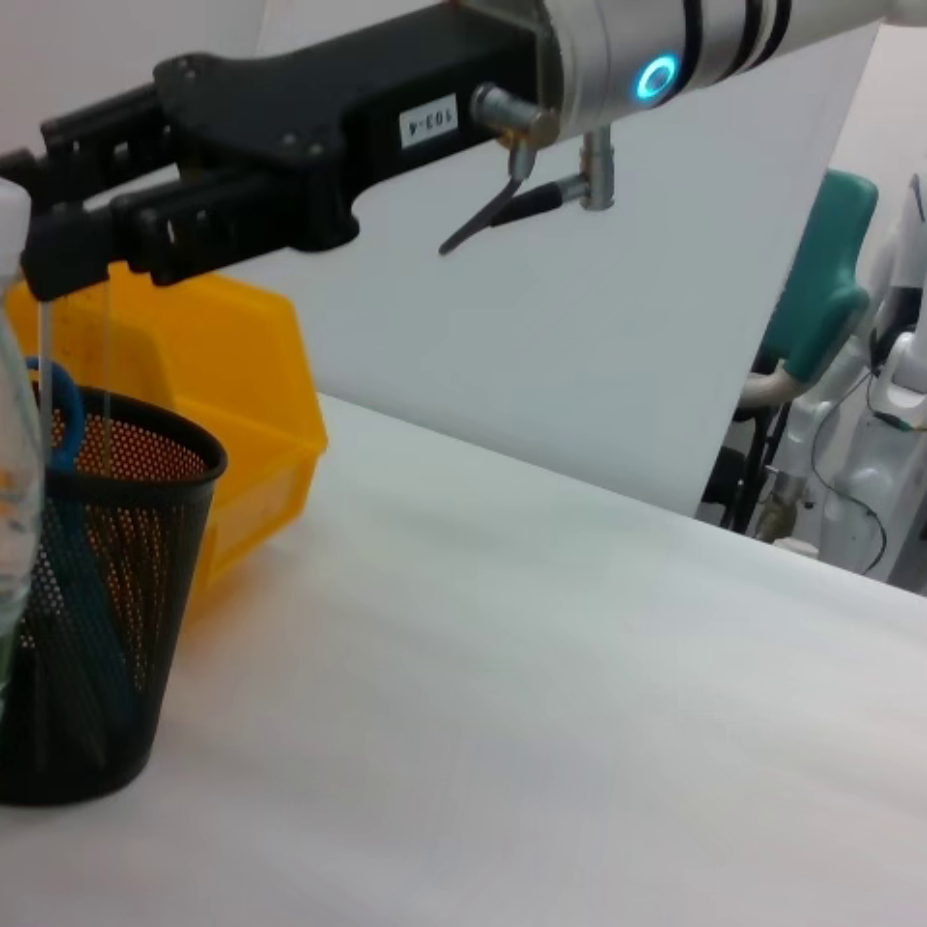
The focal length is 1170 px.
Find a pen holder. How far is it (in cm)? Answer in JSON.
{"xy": [120, 530], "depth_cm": 31.8}
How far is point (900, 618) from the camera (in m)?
0.722
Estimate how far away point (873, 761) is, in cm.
52.2
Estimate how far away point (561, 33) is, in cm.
35.0
